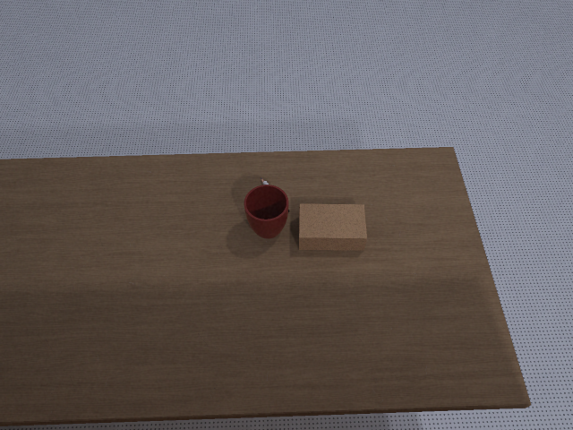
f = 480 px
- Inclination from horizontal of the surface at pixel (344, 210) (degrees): 0°
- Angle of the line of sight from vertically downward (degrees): 34°
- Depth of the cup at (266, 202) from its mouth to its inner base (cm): 9.2 centimetres
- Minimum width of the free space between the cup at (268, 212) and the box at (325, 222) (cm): 2.6 centimetres
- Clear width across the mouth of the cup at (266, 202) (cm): 8.6 centimetres
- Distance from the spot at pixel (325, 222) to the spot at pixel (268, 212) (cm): 14.4 centimetres
